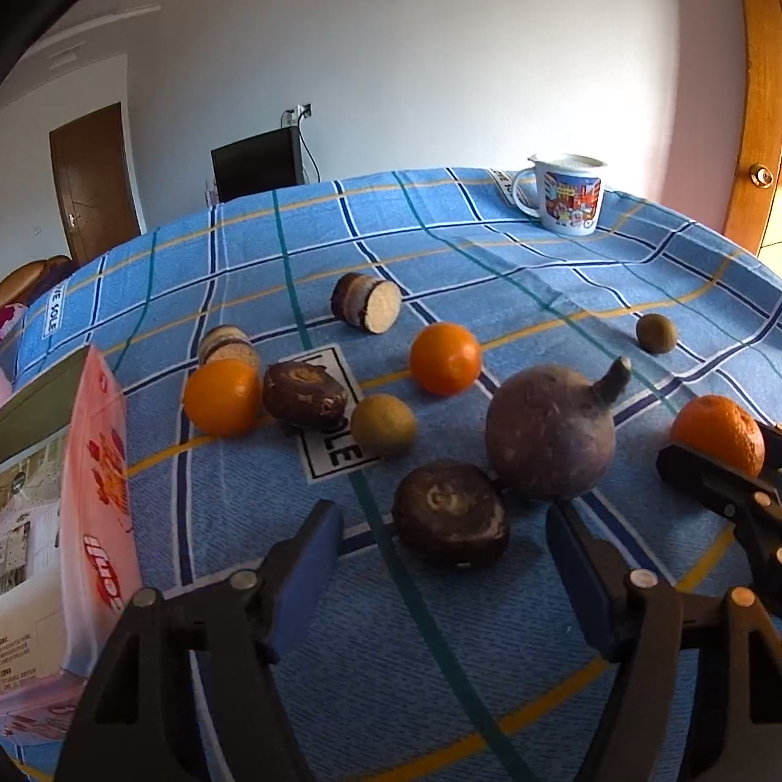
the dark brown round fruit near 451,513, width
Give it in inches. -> 1.4
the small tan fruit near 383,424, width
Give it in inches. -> 1.0
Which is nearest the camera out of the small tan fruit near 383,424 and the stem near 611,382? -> stem
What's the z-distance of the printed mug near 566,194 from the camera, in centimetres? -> 36.1
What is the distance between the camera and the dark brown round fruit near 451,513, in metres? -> 0.107
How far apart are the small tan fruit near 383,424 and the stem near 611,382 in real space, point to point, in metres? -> 0.083
